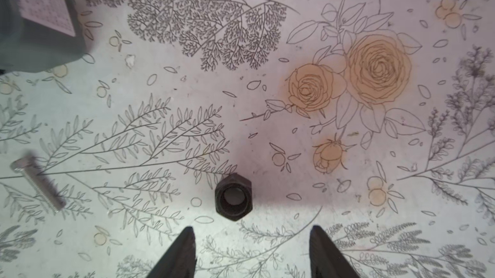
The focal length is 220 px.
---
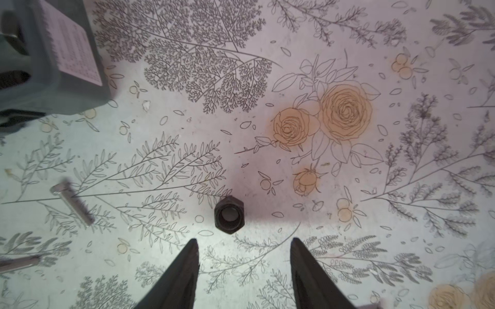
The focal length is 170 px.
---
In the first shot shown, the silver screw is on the left.
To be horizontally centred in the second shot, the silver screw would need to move right.
